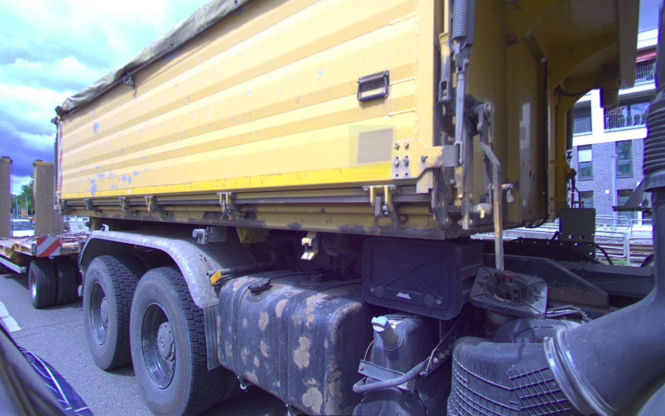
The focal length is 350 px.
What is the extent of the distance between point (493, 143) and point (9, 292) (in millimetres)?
9270

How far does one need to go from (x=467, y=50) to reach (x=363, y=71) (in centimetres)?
38

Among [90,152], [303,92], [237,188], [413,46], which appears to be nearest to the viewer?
[413,46]

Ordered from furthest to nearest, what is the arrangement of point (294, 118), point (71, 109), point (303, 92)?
point (71, 109), point (294, 118), point (303, 92)

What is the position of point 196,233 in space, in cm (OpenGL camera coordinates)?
(-110, -21, -290)

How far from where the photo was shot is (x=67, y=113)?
12.7 feet

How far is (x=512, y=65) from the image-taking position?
4.07 ft

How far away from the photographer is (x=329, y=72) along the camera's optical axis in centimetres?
135

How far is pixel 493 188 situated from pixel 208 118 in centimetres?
128

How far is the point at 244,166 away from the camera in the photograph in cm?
195

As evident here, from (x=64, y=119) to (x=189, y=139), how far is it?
10.7ft

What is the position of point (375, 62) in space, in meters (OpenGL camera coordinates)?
(0.17, 0.48, -1.20)

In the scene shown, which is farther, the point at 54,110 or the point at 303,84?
the point at 54,110

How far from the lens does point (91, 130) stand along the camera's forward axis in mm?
3229

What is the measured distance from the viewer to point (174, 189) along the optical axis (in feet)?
7.79

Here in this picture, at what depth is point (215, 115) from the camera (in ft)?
5.33

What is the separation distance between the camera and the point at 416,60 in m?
1.14

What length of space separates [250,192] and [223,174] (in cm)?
24

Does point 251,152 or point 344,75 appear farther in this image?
point 251,152

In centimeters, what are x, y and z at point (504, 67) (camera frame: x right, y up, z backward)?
(65, 49, -126)

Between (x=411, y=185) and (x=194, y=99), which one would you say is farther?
(x=194, y=99)

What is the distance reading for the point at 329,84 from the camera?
136 cm

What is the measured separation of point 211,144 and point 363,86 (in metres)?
0.79
